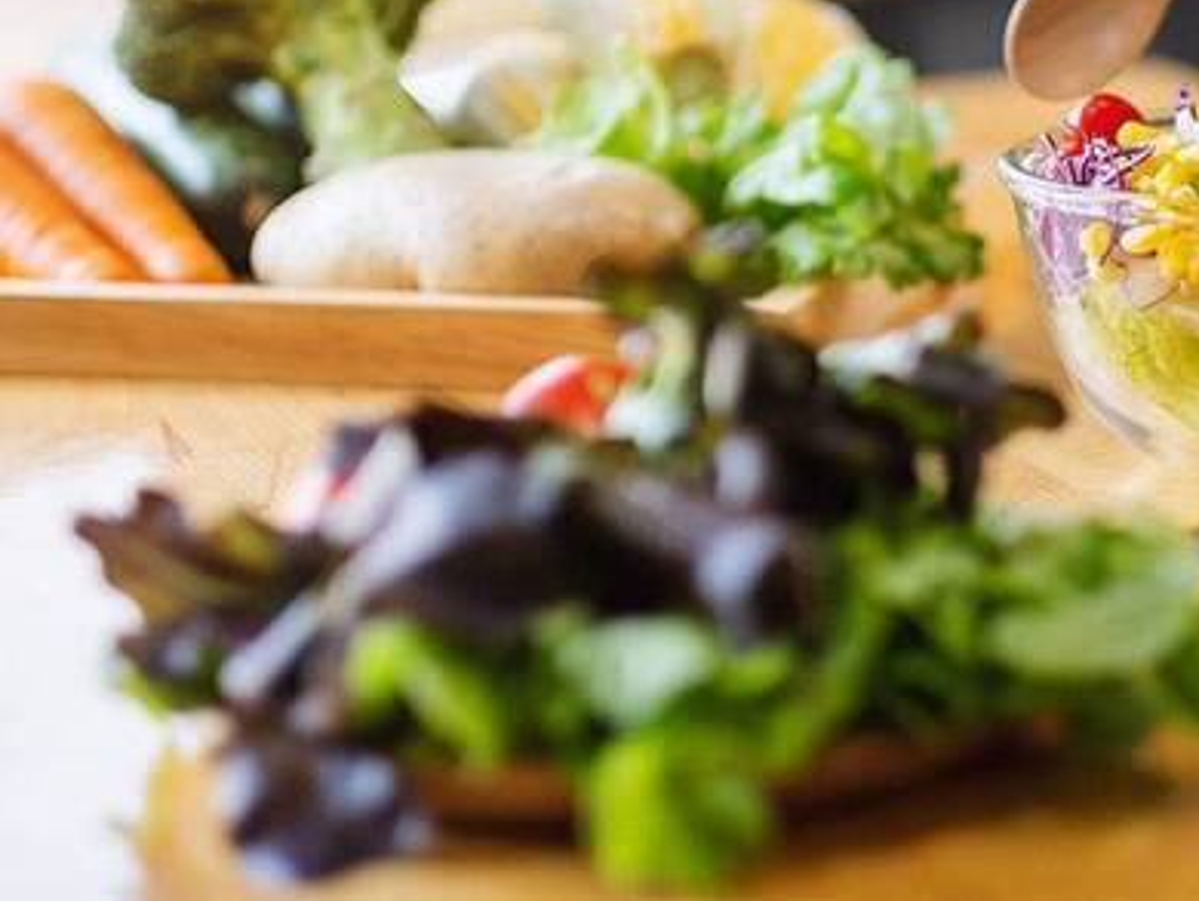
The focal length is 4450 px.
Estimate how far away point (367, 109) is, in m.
1.581
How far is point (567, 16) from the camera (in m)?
1.704
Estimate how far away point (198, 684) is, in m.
1.081
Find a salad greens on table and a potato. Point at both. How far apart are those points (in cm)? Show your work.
Salad greens on table: pixel (671, 598), depth ≈ 104.7 cm
Potato: pixel (474, 222), depth ≈ 148.9 cm
Gap across the image ≈ 12.6 cm
Depth gap = 148.9 − 104.7 = 44.2 cm
Total distance = √(gap across the image² + depth gap²) = √(12.6² + 44.2²) = 46.0 cm
